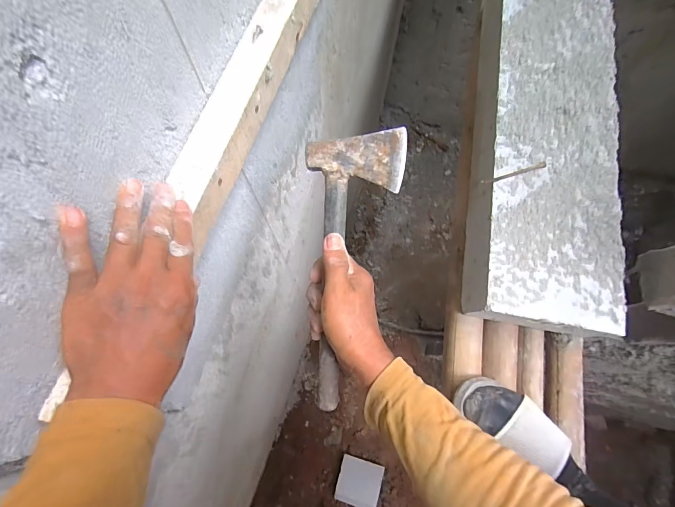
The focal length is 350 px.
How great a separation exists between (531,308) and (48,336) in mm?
494

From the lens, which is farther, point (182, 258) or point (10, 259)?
point (182, 258)

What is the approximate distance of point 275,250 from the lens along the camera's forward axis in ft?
2.52

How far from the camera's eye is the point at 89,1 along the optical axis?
0.645 ft

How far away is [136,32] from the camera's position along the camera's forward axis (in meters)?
0.23

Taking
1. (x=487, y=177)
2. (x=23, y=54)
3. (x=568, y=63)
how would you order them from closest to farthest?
(x=23, y=54)
(x=487, y=177)
(x=568, y=63)

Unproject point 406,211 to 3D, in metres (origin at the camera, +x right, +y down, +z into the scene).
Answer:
(0.454, -0.274, 2.317)

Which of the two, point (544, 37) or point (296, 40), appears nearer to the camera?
point (296, 40)

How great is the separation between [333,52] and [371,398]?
694mm

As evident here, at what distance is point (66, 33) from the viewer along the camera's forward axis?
18.9 cm

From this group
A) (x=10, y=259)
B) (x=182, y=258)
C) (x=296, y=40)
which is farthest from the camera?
(x=296, y=40)

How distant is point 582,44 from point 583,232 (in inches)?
12.87

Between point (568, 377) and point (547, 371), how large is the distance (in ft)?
0.09

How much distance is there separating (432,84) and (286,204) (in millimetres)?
1705

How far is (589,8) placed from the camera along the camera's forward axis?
59.8cm

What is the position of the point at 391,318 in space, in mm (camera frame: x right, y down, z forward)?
(327, 391, 2137)

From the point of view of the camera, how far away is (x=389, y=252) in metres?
2.28

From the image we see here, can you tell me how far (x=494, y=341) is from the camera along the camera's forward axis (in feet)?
1.72

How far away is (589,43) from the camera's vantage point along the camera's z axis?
0.58m

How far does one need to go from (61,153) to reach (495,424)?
0.51 meters

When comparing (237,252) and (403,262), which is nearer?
(237,252)

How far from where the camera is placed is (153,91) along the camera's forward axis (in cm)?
26.5

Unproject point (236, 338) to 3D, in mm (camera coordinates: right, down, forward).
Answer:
(-193, 163, 679)
